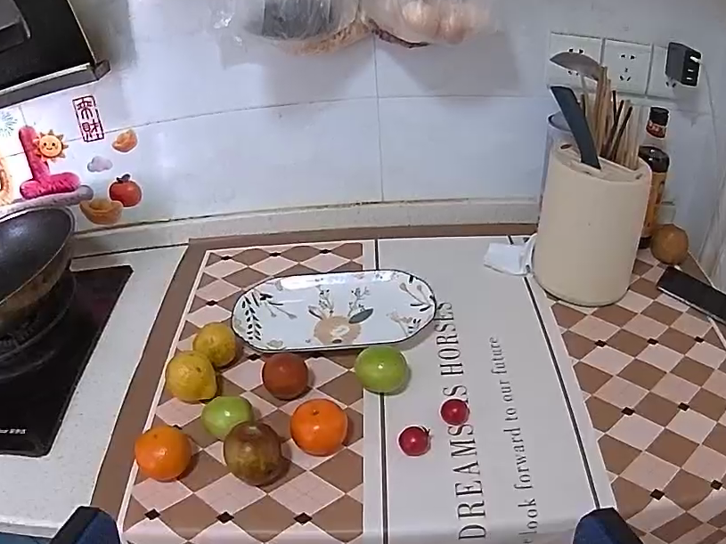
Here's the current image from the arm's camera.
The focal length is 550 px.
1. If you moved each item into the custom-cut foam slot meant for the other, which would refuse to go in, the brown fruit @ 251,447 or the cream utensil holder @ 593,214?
the cream utensil holder
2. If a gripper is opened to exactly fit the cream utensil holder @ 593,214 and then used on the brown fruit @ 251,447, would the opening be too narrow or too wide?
too wide
